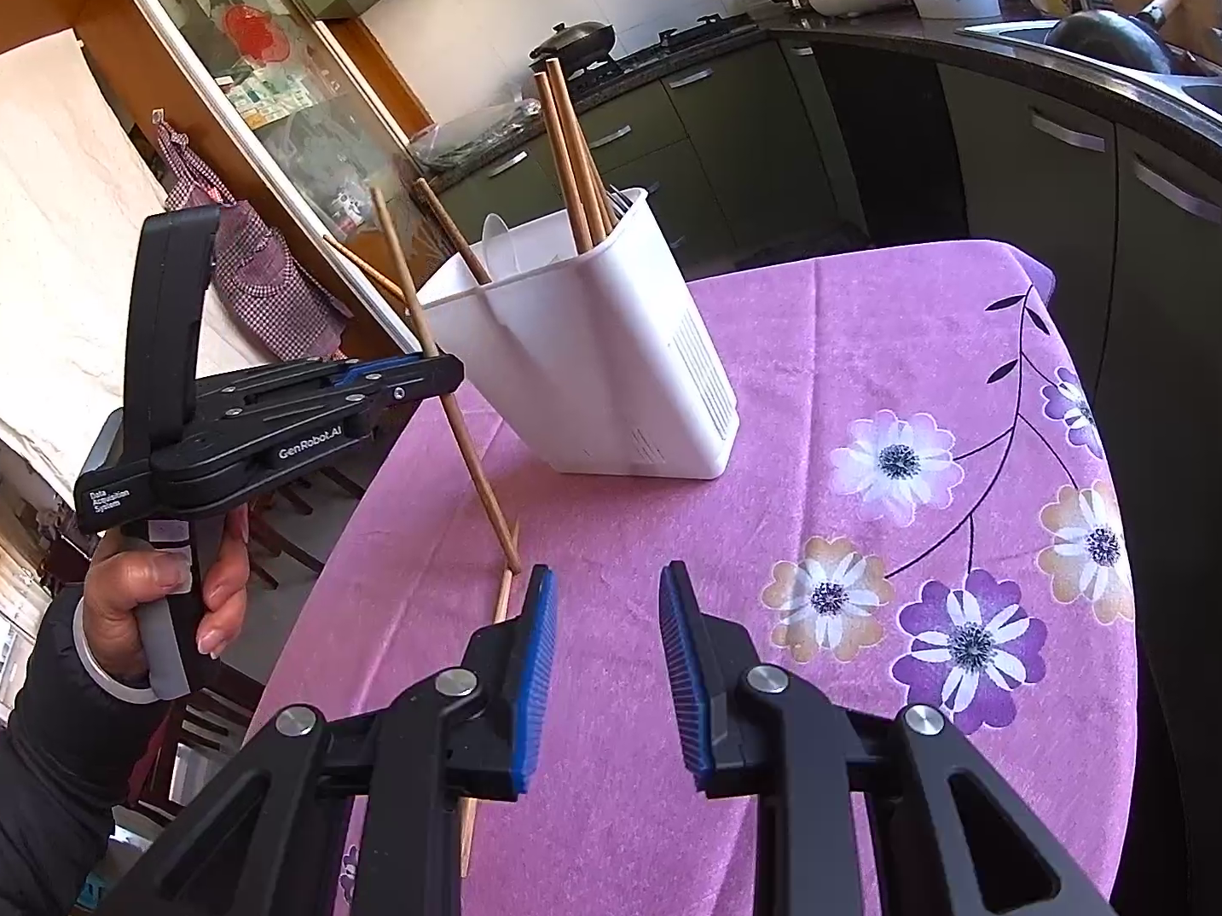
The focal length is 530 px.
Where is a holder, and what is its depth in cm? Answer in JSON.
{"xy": [604, 355], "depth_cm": 24.4}
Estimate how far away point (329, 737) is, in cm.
6.6
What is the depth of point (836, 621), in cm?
21.3
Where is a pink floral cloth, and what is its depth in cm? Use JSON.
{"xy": [902, 491], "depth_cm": 23.4}
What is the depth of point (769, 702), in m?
0.071
